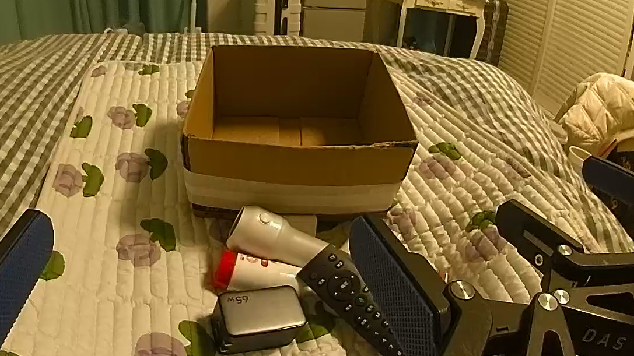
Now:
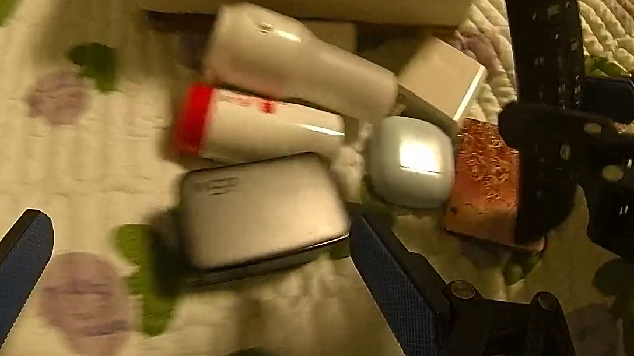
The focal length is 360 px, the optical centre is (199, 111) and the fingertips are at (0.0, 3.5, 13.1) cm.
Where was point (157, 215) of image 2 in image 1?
[201, 318]
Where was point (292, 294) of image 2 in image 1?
out of view
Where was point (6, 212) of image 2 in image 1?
[112, 311]
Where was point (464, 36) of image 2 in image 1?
[393, 215]
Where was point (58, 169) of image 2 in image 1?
[142, 291]
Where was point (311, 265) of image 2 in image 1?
[287, 346]
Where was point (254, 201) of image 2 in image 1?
[257, 307]
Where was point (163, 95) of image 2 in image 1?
[203, 255]
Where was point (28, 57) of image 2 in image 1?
[113, 221]
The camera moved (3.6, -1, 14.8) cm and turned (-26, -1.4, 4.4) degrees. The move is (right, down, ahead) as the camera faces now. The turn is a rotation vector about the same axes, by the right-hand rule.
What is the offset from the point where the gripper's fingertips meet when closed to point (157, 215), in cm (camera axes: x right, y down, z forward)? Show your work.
Match in image 1: (201, 318)
Lens distortion: too large to triangulate
Estimated depth ≈ 15.5 cm
Right of the camera ≈ -1.9 cm
Down from the camera ≈ 4.7 cm
From the fingertips = (right, down, depth) − fingertips = (-1.9, 4.7, 15.5) − (0.0, 3.5, 13.1) = (-1.9, 1.2, 2.4) cm
Would the fingertips close on that exact spot? no
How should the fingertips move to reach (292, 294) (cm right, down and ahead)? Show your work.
Match in image 1: out of view, so can't triangulate
Estimated depth ≈ 13.8 cm
Right of the camera ≈ 4.0 cm
Down from the camera ≈ 7.9 cm
From the fingertips = (right, down, depth) − fingertips = (4.0, 7.9, 13.8) − (0.0, 3.5, 13.1) = (4.0, 4.4, 0.7) cm
Would the fingertips close on that exact spot? no
